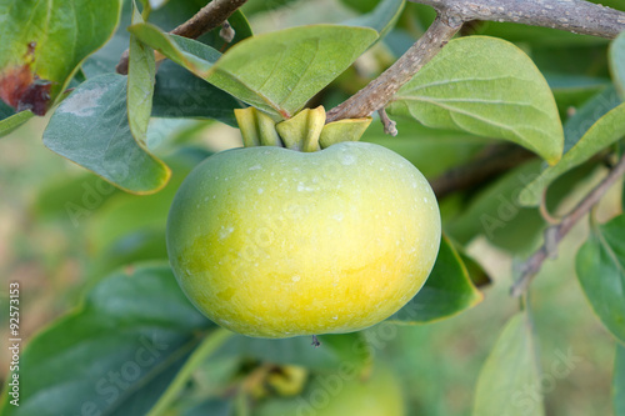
<question>Would you say the tree branch at [396, 73] sits under 100 millimetres away from the camera?
1) No 2) Yes</question>
<answer>1)</answer>
<question>The tree branch at [396, 73] is how far from the large green leaf at [269, 61]?
1) 69 millimetres 2) 45 millimetres</question>
<answer>2)</answer>
<question>From the camera, how far is the large green leaf at [269, 61]?
1) 53 millimetres 2) 112 millimetres 3) 25 millimetres 4) 236 millimetres</question>
<answer>4)</answer>
<question>The unripe green persimmon — depth?
1) 240 millimetres 2) 142 millimetres</question>
<answer>1)</answer>
<question>Any idea how far the unripe green persimmon at [303, 237] is from the point at [328, 249]?</question>
<answer>7 millimetres</answer>
<question>Give me the depth of the point at [596, 21].
1) 699 millimetres 2) 423 millimetres 3) 155 millimetres 4) 256 millimetres</question>
<answer>4)</answer>
<question>Can you tell how far the point at [328, 249] is from the camera?
1) 113 millimetres 2) 241 millimetres 3) 1092 millimetres 4) 513 millimetres</question>
<answer>2)</answer>
